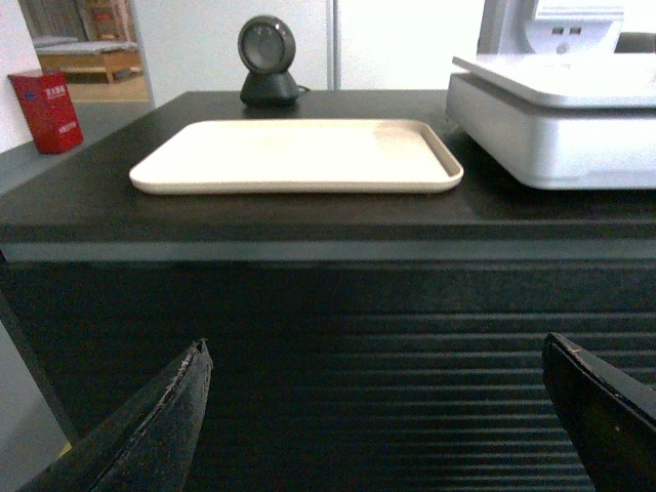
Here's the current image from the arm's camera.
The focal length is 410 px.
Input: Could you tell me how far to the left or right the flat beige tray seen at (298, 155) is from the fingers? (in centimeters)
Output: left: 4.9 cm
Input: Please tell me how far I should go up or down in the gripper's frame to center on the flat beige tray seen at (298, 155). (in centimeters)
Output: down: 6.8 cm
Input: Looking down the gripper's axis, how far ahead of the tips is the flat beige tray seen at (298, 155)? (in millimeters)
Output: about 371 mm
